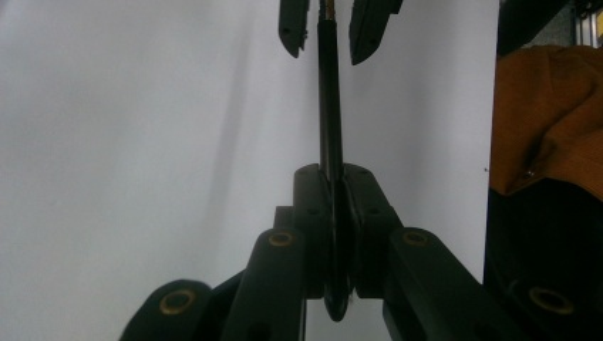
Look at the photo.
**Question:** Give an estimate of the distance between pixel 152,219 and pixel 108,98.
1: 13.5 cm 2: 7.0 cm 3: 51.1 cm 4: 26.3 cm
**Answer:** 2

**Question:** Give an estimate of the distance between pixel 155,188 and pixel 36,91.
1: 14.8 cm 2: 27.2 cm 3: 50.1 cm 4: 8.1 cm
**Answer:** 4

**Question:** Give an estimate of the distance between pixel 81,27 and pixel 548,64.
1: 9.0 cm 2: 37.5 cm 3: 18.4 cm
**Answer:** 2

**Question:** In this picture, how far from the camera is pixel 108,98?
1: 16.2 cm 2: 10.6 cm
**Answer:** 1

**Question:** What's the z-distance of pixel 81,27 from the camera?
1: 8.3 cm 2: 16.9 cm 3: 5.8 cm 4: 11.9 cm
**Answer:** 2

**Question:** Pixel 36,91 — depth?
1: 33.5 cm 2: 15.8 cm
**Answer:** 2

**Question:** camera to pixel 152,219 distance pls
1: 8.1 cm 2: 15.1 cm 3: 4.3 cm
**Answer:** 2

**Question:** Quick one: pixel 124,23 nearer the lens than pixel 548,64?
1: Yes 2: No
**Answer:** 1

